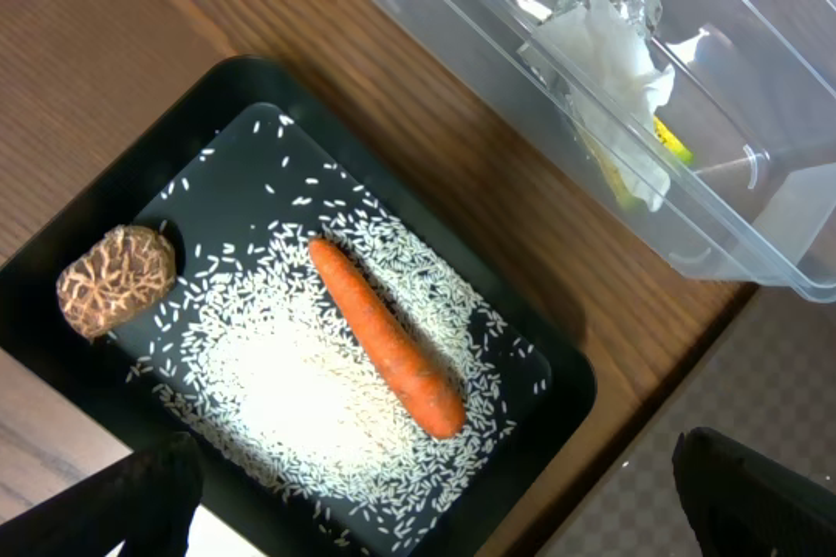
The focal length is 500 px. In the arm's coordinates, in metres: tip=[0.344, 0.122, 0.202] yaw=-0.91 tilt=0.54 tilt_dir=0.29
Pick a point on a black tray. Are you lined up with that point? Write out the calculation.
Black tray: pixel (76, 364)
Going straight down, the gripper lands at: (363, 352)
Offset right in the image ≈ -0.151 m
Offset up in the image ≈ -0.005 m
Image right, in the arm's axes = (cos(yaw), sin(yaw)) = (cos(-0.91), sin(-0.91)) = (0.614, -0.790)
Image up, in the arm's axes = (-sin(yaw), cos(yaw)) = (0.790, 0.614)
Move = offset right × image right + offset up × image up = -0.151 × (0.614, -0.790) + (-0.005) × (0.790, 0.614) = (-0.097, 0.116) m
New position = tip + move = (0.344, 0.122) + (-0.097, 0.116) = (0.247, 0.238) m
Distance to move = √((-0.097)² + 0.116²) = 0.151 m
Lined up (within 0.02 m)? 0.151 ≥ 0.02, so no
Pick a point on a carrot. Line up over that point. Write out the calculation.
Carrot: pixel (417, 381)
Going straight down, the gripper lands at: (363, 352)
Offset right in the image ≈ 0.028 m
Offset up in the image ≈ -0.014 m
Image right, in the arm's axes = (cos(yaw), sin(yaw)) = (cos(-0.91), sin(-0.91)) = (0.614, -0.790)
Image up, in the arm's axes = (-sin(yaw), cos(yaw)) = (0.790, 0.614)
Move = offset right × image right + offset up × image up = 0.028 × (0.614, -0.790) + (-0.014) × (0.790, 0.614) = (0.006, -0.031) m
New position = tip + move = (0.344, 0.122) + (0.006, -0.031) = (0.350, 0.091) m
Distance to move = √(0.006² + (-0.031)²) = 0.032 m
Lined up before the move (within 0.02 m)? 0.032 ≥ 0.02, so no
